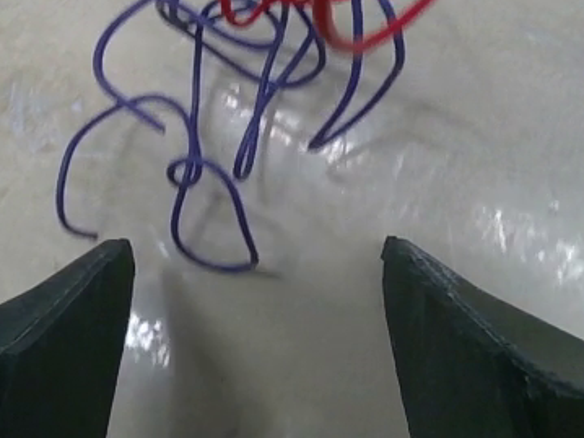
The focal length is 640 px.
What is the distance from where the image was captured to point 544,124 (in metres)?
0.154

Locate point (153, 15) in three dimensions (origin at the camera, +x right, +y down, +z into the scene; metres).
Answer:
(-0.039, -0.057, 0.175)

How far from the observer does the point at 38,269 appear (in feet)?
0.564

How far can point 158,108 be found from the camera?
171 mm

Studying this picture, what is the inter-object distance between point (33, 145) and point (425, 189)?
0.108 metres

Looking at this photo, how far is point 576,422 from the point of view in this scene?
6.1 centimetres

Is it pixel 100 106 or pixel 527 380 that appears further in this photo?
pixel 100 106

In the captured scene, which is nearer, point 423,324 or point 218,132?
point 423,324

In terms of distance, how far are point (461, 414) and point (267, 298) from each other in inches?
2.86

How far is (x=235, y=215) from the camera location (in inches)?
6.46

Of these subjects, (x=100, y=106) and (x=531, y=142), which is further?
(x=100, y=106)

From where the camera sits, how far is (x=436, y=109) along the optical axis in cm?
15.8

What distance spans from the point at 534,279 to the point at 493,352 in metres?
0.071

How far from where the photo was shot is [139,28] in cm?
17.5

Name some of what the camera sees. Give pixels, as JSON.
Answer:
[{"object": "cables", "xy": [264, 21]}]

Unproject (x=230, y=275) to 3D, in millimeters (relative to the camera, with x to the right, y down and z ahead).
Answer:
(-16, 14, 162)

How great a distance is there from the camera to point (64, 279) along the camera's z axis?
11.4 cm

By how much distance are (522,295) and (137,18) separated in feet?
0.407
